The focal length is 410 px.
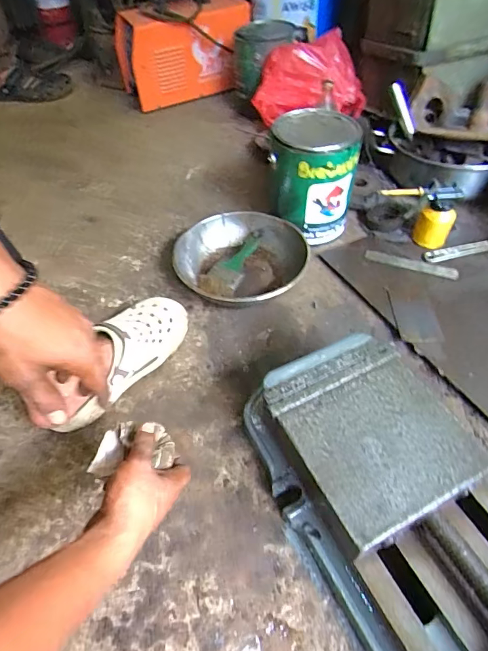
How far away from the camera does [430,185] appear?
75.2cm

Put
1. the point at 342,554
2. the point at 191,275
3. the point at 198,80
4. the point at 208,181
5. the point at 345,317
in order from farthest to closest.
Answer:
the point at 198,80 → the point at 208,181 → the point at 191,275 → the point at 345,317 → the point at 342,554

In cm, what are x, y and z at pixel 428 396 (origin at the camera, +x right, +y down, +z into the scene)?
(21.8, 8.3, 48.6)

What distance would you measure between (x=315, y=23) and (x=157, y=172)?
2.185 ft

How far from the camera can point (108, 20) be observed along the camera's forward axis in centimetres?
144.1

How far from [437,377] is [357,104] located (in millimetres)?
824

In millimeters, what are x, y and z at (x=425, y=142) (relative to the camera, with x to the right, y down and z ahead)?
(409, -412, 929)

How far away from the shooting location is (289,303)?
29.70 inches

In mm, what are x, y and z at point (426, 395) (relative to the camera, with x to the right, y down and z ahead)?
(216, 83, 486)

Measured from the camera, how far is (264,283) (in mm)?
813

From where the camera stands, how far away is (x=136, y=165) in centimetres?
114.6

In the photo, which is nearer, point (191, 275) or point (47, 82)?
point (191, 275)

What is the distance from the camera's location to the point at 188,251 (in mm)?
808

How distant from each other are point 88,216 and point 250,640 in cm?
88.1

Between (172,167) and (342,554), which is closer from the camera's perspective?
(342,554)

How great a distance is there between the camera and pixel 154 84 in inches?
51.72

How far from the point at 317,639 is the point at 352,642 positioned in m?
0.037

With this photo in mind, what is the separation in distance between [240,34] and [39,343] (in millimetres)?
1176

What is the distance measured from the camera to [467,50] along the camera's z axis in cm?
101.3

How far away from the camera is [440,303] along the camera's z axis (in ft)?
2.439

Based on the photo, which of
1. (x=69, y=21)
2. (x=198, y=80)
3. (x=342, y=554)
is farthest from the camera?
(x=69, y=21)

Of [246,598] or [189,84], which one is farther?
[189,84]

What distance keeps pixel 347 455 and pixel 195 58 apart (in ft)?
4.334
